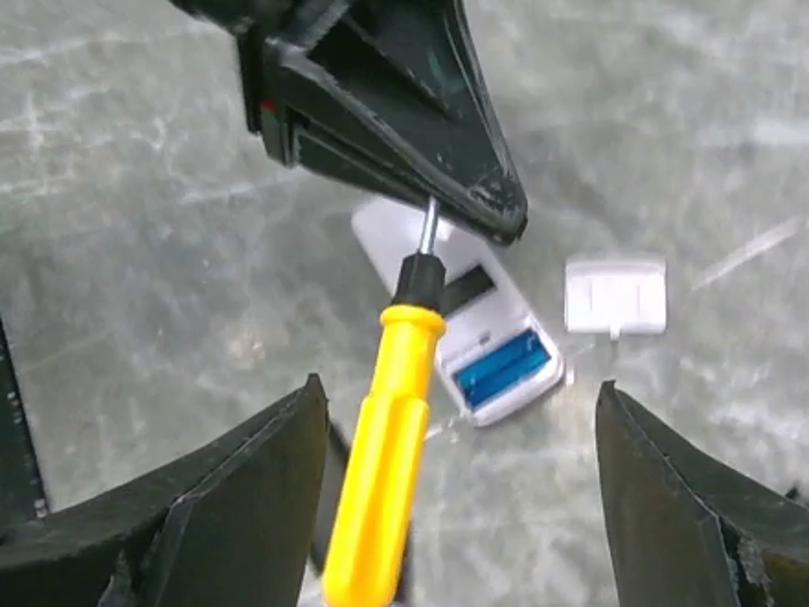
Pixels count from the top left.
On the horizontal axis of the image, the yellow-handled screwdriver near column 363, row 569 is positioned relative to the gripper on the left.
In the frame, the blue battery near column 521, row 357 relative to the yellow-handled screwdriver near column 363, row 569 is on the right.
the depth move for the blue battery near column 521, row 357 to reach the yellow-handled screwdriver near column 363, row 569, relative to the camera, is closer
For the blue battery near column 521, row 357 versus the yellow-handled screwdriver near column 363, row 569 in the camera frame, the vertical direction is up.
